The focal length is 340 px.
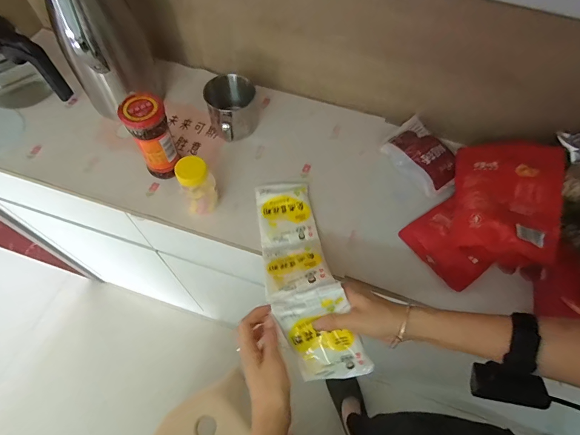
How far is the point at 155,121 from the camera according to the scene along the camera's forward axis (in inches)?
19.51

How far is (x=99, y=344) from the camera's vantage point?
149.6cm

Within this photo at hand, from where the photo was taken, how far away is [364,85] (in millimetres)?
656

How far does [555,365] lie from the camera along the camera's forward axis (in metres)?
0.33

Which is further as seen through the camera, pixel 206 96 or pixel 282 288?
pixel 206 96

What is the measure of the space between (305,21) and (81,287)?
1.42 metres

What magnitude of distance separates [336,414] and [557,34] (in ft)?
4.17

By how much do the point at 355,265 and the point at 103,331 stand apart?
1.40 meters

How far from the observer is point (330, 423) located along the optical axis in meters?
1.24

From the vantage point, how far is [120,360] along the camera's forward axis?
5.019ft

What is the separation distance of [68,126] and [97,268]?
75.8 centimetres

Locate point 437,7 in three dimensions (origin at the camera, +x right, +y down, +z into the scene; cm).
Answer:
(21.4, -30.4, 49.1)

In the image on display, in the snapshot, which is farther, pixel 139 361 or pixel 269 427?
pixel 139 361

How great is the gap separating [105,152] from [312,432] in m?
1.16

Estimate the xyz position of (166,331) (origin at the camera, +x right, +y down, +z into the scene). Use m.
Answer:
(-0.590, 0.546, 1.620)

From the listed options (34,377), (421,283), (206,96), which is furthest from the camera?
(34,377)

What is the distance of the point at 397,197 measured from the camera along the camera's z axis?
0.60 metres

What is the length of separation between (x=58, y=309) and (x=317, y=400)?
3.681 feet

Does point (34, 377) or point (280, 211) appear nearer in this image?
point (280, 211)

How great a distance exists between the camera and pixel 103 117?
2.160 feet

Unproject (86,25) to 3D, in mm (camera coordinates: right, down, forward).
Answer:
(-314, -297, 524)

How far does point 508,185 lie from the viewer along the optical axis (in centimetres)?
55.0

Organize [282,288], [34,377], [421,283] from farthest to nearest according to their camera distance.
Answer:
[34,377] → [421,283] → [282,288]
